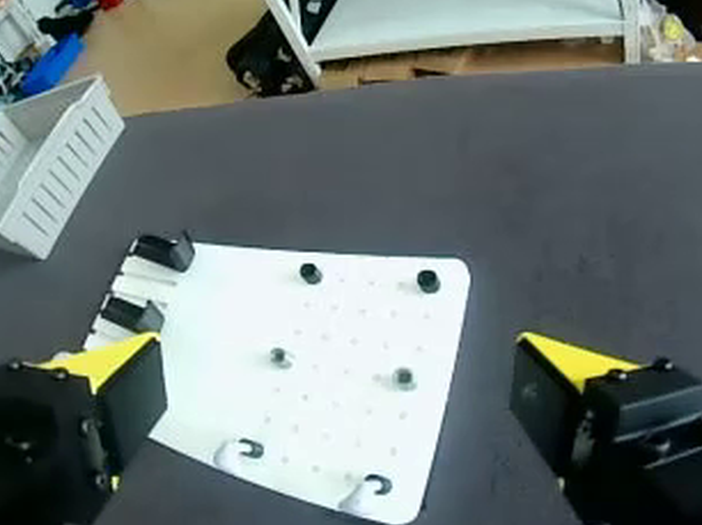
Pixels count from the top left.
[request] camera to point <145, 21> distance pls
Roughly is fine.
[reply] approximately 306 cm
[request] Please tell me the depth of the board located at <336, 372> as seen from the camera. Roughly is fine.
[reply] approximately 29 cm
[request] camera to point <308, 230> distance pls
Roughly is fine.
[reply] approximately 36 cm
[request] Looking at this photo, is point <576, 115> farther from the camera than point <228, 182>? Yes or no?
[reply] no
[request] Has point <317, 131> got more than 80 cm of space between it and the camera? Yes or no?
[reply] no
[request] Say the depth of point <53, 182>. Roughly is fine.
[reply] approximately 48 cm
